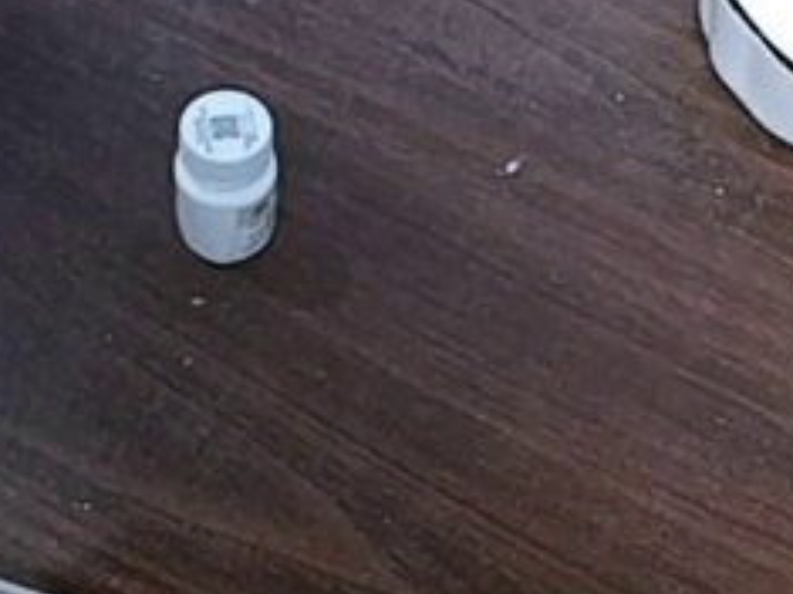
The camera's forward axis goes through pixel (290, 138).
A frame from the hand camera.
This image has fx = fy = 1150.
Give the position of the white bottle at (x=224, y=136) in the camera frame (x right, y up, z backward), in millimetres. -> (-18, 0, -312)
